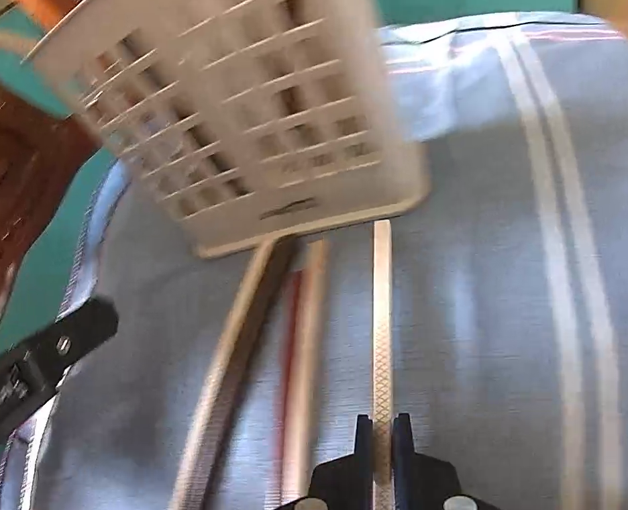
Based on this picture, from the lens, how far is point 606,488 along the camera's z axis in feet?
0.28

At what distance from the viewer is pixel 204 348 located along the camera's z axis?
0.628ft

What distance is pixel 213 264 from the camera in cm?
22.8

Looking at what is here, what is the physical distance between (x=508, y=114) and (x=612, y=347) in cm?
14.1

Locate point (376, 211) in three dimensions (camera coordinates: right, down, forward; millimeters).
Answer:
(29, -21, 192)

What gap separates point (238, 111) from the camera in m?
0.16

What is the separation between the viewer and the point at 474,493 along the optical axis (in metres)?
0.10

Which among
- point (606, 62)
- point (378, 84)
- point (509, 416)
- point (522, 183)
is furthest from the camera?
point (606, 62)

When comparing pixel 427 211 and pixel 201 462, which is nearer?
pixel 201 462

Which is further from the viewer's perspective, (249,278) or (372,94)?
(249,278)

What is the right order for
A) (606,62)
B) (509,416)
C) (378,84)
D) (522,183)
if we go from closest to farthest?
(509,416) < (378,84) < (522,183) < (606,62)

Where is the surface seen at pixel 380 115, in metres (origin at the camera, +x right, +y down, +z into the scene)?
(0.024, -0.055, 0.153)

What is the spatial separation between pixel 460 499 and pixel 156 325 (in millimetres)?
188

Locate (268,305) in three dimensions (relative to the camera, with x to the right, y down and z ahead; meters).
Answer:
(-0.021, 0.023, 0.188)

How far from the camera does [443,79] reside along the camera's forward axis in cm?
24.7

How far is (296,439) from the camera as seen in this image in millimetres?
141

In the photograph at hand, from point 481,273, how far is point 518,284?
0.052 ft

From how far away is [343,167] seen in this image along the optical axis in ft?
0.57

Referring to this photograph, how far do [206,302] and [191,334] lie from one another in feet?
0.06

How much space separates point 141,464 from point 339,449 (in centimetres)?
10.1

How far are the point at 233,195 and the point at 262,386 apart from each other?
0.09 m

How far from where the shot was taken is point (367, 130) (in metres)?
0.16

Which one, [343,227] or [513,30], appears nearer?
[343,227]
